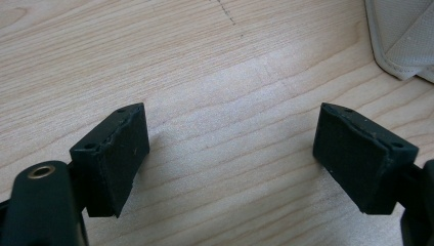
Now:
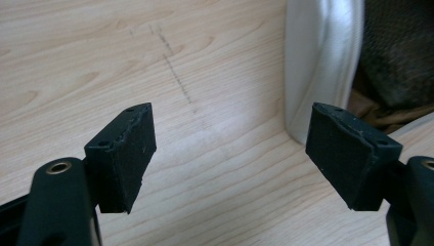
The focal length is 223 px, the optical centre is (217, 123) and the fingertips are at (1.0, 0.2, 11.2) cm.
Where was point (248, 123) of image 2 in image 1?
[318, 51]
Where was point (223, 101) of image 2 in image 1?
[280, 24]
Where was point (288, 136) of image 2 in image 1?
[378, 69]
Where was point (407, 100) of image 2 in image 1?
out of view
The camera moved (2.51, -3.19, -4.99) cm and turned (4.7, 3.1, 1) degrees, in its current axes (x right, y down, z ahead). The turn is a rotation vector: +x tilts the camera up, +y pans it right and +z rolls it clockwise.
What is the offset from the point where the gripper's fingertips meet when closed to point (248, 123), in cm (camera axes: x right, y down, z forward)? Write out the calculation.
In image 1: (318, 51)
Lens distortion: small
Corrected for the turn = (318, 51) rotated by (-4.7, -3.1, -1) degrees = (301, 71)
Disparity in x = 301 - 248 = 53 px
Pixels from centre = 301 - 217 = 84 px
Depth = (focal length × move right - pixels from centre × move ahead) / disparity = (223 × 2.51 - 84 × (-4.99)) / 53 = (559.73 - (-419.16)) / 53 = 978.89 / 53 = 18.5 cm
Right of the camera = (x - centre x) × depth / focal length = (248 - 217) × 18.5 / 223 = 2.6 cm
Down from the camera = (y - centre y) × depth / focal length = (123 - 123) × 18.5 / 223 = 0.0 cm
From the fingertips = (right, down, depth) - fingertips = (2.6, 0.0, 18.5) - (1.0, 0.2, 11.2) = (1.6, -0.2, 7.3) cm
Would the fingertips close on that exact spot? no
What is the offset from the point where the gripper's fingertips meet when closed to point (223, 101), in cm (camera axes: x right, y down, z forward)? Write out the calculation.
In image 1: (280, 24)
Lens distortion: small
Corrected for the turn = (280, 24) rotated by (-4.7, -3.1, -1) degrees = (264, 45)
Disparity in y = 45 - 101 = -56 px
Pixels from centre = 45 - 123 = -78 px
Depth = (focal length × move down - pixels from centre × move ahead) / disparity = (223 × (-3.19) - (-78) × (-4.99)) / (-56) = (-711.37 - 389.22) / (-56) = -1100.59 / (-56) = 19.7 cm
Right of the camera = (x - centre x) × depth / focal length = (223 - 217) × 19.7 / 223 = 0.5 cm
Down from the camera = (y - centre y) × depth / focal length = (101 - 123) × 19.7 / 223 = -1.9 cm
From the fingertips = (right, down, depth) - fingertips = (0.5, -1.9, 19.7) - (1.0, 0.2, 11.2) = (-0.5, -2.1, 8.5) cm
Would the fingertips close on that exact spot? no
